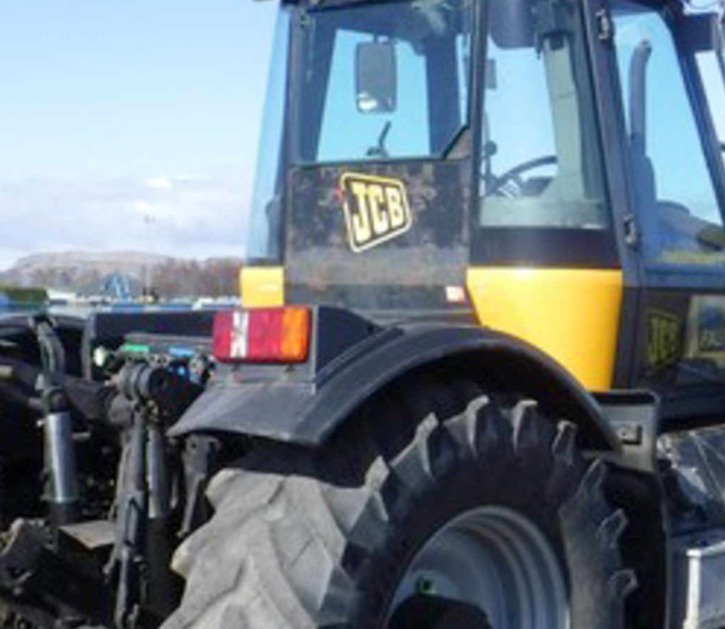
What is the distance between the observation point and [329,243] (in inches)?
206

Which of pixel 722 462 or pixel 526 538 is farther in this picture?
pixel 722 462

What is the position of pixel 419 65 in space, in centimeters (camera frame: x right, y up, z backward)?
(20, 85, -516)

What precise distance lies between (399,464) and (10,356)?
1.75 metres

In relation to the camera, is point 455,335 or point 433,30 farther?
point 433,30

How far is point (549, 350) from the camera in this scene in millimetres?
4854

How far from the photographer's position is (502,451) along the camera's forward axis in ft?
13.1

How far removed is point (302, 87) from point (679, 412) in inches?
71.8

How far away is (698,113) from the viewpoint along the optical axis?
5600 millimetres

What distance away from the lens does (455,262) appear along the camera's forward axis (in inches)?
192

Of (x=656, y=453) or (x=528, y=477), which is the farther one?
(x=656, y=453)

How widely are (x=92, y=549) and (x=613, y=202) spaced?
6.65ft

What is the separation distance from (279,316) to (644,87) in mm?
2139

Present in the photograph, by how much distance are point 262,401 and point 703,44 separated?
2.72 m

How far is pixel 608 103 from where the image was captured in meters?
5.00

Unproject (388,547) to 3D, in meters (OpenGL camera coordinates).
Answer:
(0.07, -0.58, -3.67)

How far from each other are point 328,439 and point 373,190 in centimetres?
157

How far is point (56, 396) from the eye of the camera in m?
4.31

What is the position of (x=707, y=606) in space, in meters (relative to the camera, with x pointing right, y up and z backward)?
(1.10, -0.93, -4.65)

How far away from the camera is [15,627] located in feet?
15.9

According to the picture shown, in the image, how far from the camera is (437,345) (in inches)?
154
